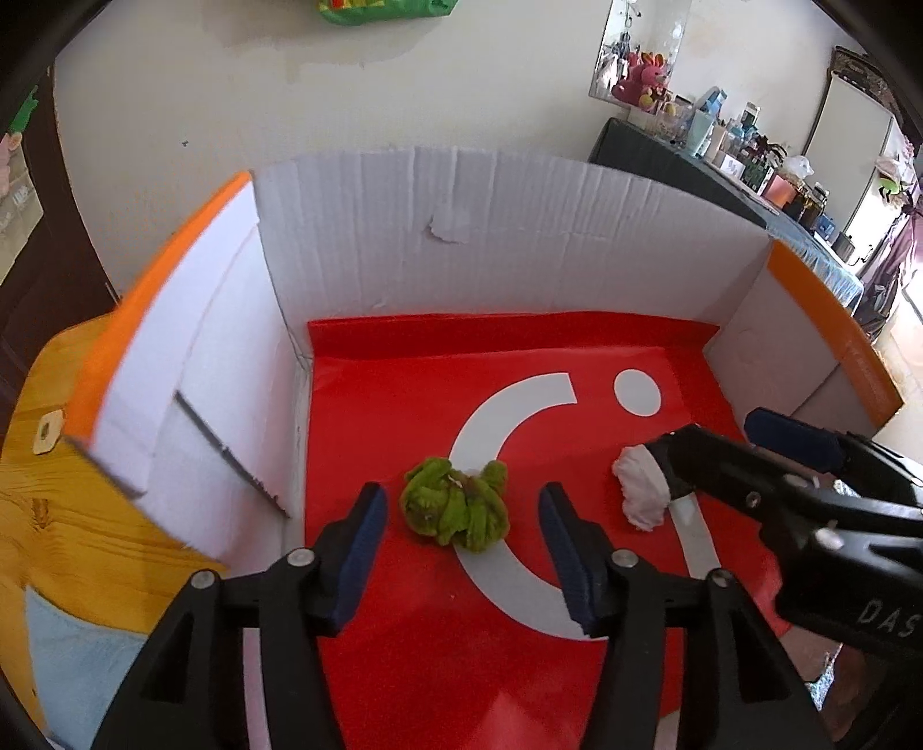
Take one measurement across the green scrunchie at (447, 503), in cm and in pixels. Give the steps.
Real size ~ 3.9 cm
Edge pixels: (399, 501), (505, 507)
Size in pixels = sqrt((505 - 399)**2 + (507 - 501)**2) = 106 px
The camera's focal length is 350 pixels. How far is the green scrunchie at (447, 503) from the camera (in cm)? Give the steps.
Distance = focal length * real size / size in pixels = 350 * 3.9 / 106 = 12.9 cm
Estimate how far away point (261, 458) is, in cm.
10.9
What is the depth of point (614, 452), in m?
0.165
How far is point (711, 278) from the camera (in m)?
0.165
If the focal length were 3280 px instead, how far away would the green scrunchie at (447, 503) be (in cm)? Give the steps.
Distance = focal length * real size / size in pixels = 3280 * 3.9 / 106 = 120.7 cm
